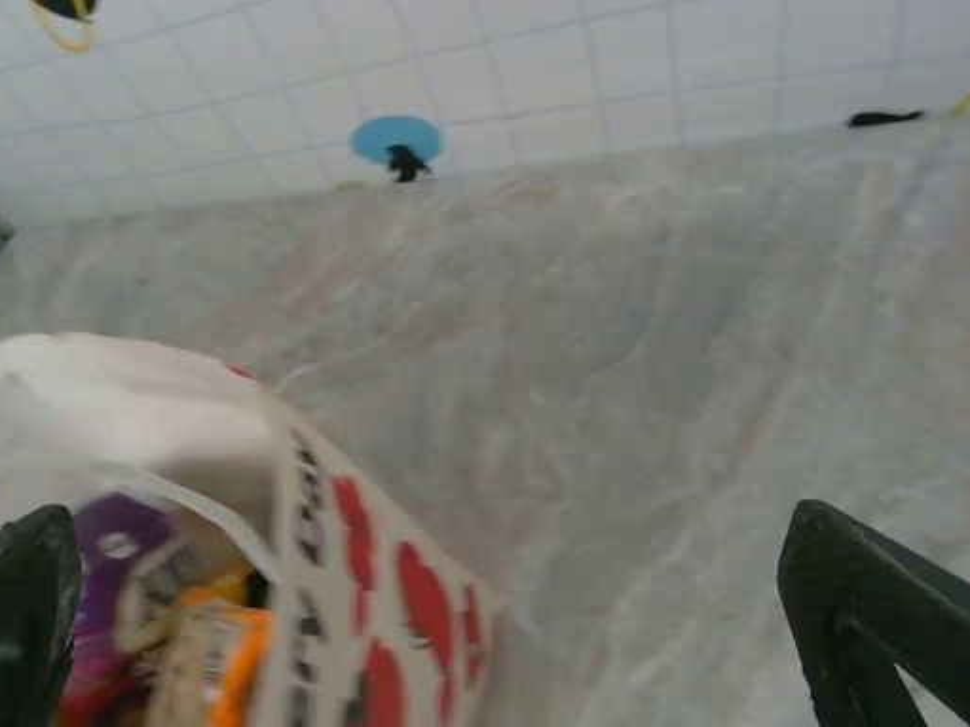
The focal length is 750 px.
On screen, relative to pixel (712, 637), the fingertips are higher.
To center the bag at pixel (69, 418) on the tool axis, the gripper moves 156 mm to the left and 126 mm down.
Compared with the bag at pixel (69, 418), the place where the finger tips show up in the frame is lower.
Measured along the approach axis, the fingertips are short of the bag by 191 mm.
